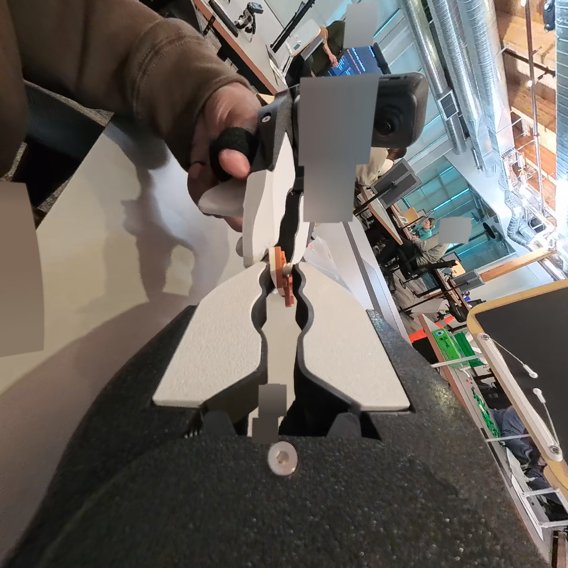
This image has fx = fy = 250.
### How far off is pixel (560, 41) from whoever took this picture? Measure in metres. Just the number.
2.193

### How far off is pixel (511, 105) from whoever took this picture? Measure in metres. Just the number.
4.638

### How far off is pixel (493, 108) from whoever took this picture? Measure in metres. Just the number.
4.551

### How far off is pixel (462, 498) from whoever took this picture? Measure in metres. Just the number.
0.047

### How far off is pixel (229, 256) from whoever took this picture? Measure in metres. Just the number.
0.296

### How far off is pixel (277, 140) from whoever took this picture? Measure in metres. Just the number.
0.149

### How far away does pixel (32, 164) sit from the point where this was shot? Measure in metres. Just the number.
0.335

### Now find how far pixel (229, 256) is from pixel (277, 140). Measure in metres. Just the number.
0.167

